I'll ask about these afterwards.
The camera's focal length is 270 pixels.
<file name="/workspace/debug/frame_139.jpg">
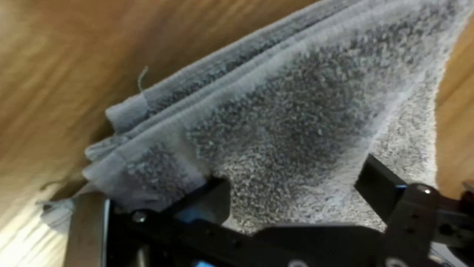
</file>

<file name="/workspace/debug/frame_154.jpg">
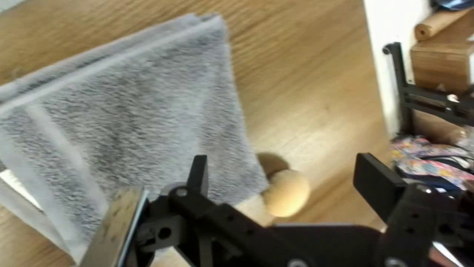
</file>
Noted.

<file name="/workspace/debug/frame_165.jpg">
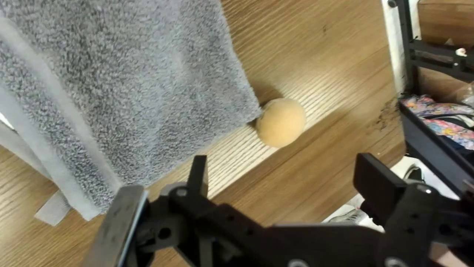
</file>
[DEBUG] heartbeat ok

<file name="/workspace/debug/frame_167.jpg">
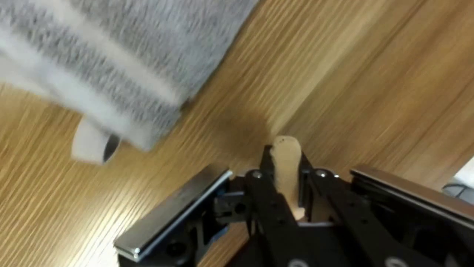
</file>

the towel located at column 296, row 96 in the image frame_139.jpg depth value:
12.7 centimeters
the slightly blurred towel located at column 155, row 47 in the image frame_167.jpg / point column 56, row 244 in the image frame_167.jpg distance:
15.9 centimeters
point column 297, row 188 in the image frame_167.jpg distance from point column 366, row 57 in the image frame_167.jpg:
10.7 centimeters
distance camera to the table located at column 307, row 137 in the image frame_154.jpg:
28.8 centimeters
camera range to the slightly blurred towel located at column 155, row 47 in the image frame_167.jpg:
15.2 centimeters
